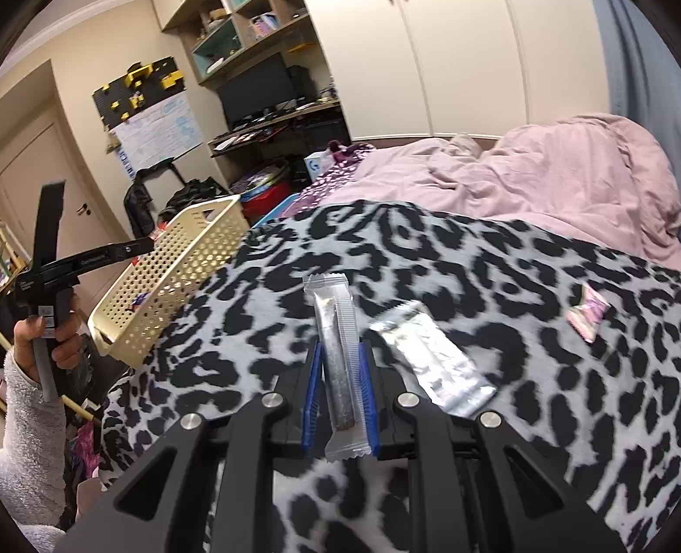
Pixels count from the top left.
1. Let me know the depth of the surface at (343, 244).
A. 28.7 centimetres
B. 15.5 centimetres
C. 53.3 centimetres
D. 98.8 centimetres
A.
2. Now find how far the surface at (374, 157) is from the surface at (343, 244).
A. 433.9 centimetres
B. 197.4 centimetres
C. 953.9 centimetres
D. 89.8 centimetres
D.
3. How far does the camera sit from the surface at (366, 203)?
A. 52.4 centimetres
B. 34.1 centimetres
B.
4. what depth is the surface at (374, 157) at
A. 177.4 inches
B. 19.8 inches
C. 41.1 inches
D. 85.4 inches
C.
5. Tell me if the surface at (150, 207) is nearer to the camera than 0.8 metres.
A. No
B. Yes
A.
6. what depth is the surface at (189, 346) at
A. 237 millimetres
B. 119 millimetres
A.
